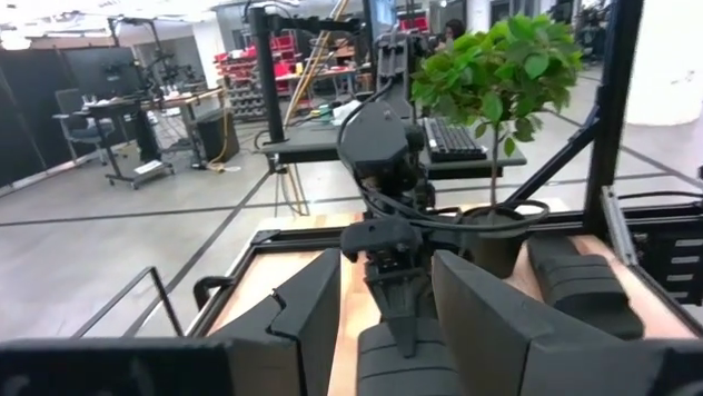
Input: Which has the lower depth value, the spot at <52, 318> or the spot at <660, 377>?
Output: the spot at <660, 377>
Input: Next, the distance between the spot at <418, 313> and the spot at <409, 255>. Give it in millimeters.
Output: 58 millimeters
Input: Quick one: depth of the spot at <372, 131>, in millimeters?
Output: 340 millimeters
